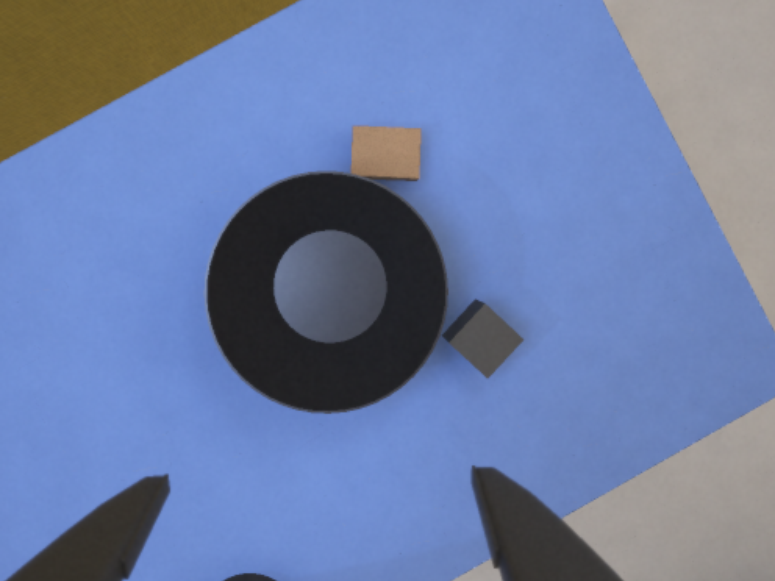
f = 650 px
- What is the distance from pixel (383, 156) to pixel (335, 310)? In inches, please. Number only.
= 6
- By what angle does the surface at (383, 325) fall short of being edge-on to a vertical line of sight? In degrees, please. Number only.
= 32
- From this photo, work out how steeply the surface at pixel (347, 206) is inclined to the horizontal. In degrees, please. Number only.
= 60
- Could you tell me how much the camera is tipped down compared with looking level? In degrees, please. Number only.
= 85
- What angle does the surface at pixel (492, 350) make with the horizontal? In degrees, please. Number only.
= 0
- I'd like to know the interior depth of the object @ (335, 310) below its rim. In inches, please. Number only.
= 3
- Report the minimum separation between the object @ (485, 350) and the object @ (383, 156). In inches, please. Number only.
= 5
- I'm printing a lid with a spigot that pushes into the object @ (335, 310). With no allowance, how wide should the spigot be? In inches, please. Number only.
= 7
